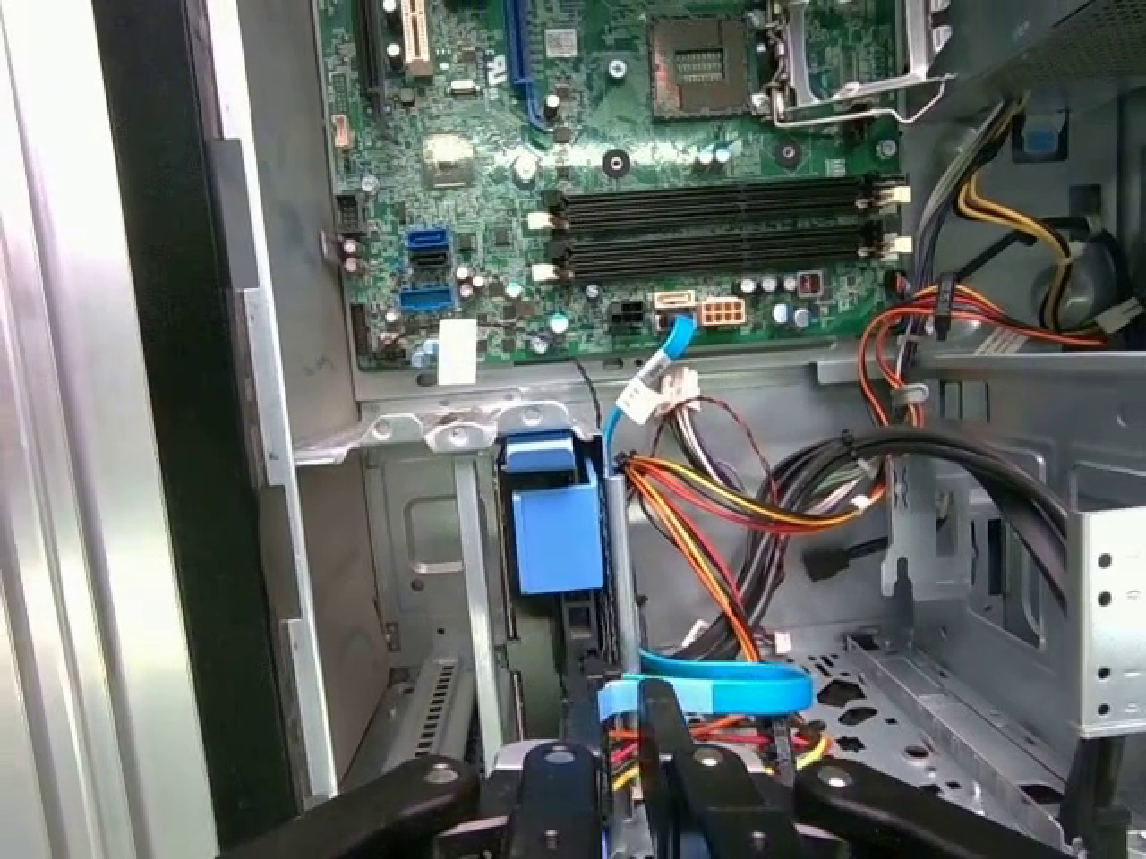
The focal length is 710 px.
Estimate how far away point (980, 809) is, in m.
0.22
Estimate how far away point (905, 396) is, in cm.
29.3
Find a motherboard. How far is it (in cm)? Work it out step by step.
Location: (566, 174)
Edges: (335, 186), (898, 156)
Apparent span = √((898 − 335)² + (186 − 156)²) = 564 px
True span ≈ 24.6 cm
Distance from the camera = focal length × true span ÷ apparent span = 710 × 24.6 ÷ 564 = 31.0 cm
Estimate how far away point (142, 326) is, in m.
0.15
